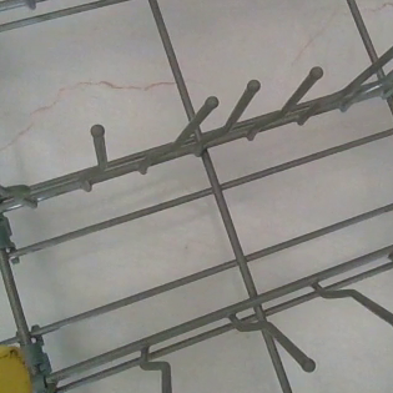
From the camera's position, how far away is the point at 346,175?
289mm

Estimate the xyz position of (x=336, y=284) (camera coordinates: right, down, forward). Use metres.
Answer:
(0.077, 0.048, 0.263)

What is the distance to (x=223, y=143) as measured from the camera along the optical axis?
0.293m

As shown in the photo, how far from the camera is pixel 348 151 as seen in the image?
292mm

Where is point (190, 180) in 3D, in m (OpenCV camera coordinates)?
(-0.003, -0.009, 0.289)

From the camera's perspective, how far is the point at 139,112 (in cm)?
29.8

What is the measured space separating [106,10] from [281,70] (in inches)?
4.46

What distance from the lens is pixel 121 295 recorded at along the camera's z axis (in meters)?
0.278

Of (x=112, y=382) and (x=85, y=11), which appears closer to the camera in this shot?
(x=112, y=382)

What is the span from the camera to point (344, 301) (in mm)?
275

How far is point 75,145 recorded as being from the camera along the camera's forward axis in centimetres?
29.5

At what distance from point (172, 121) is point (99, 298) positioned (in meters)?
0.110

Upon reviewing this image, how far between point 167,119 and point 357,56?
0.128m

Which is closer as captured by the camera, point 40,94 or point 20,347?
point 20,347

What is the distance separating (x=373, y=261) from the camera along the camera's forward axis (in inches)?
10.86

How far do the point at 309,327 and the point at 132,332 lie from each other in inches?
3.88
